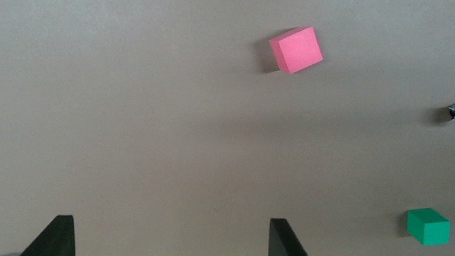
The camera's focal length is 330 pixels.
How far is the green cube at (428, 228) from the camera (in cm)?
66.0
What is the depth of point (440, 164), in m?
0.66
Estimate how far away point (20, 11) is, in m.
0.58
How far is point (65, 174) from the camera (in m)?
0.65
